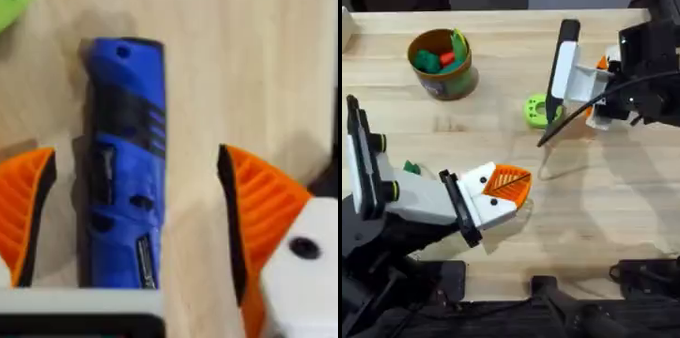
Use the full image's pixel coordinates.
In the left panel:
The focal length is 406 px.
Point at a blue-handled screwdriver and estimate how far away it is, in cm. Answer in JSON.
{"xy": [121, 172], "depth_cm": 21.7}
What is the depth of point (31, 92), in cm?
20.7
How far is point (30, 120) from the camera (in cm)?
21.1
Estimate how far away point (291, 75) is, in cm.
37.7
